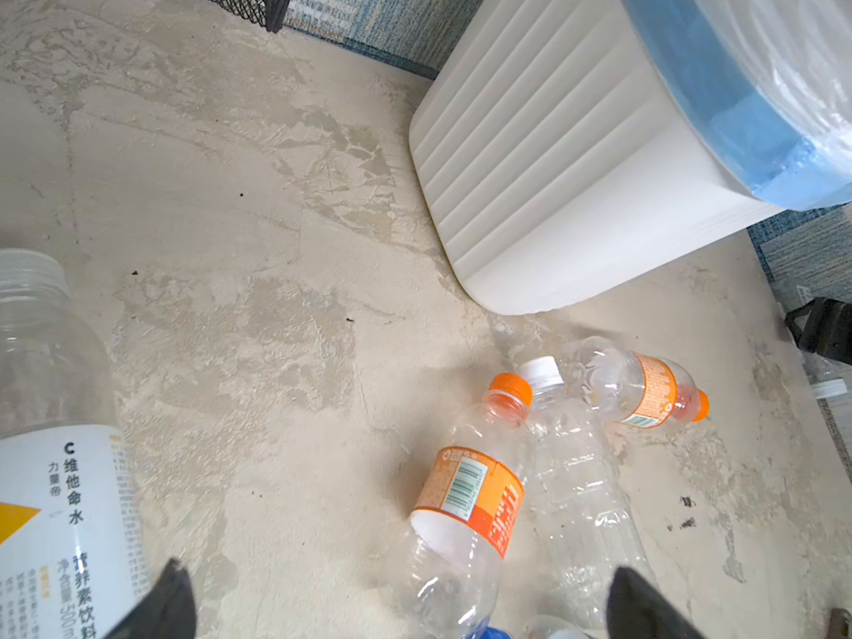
Prompt: Suppose the image is cut down the middle and the two halves trade places. Would the white-labelled bottle near (30, 532) then sit in the left-hand half?
Response: no

Prompt: Because of the white-labelled bottle near (30, 532), which side of the frame is the risky lane, right or left?
Response: left

